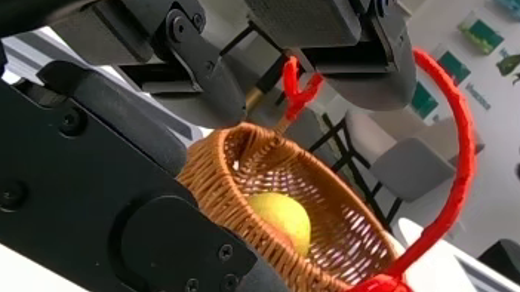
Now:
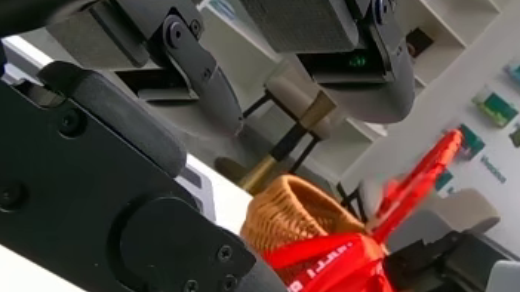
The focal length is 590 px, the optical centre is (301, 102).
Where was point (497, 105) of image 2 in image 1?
[482, 32]
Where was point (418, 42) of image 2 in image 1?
out of view
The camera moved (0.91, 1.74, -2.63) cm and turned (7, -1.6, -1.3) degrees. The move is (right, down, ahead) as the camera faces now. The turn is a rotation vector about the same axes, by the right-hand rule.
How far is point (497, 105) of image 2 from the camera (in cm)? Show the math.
Match in image 1: (482, 32)
Lens distortion: small
Corrected for the turn = (482, 32) rotated by (-7, 1.6, 1.3) degrees = (500, 108)
Disparity in x = 500 - 497 = 3 px, too small to triangulate
Depth by eye ≈ 367.9 cm
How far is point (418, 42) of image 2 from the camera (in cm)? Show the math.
Match in image 1: out of view, so can't triangulate
Depth by eye ≈ 448.5 cm
